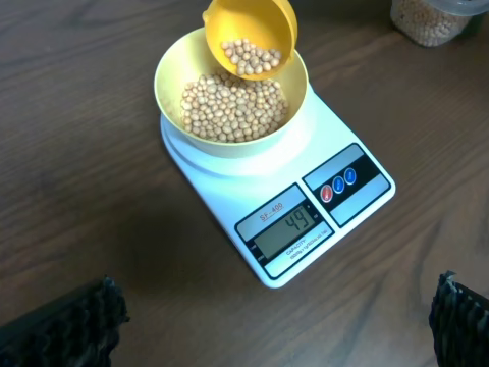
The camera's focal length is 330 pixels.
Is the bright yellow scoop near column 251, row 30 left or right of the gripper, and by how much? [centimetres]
2.3 left

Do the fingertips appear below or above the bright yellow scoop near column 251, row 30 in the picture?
below

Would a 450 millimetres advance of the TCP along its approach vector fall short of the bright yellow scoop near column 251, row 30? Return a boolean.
false

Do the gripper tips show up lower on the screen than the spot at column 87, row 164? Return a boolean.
true

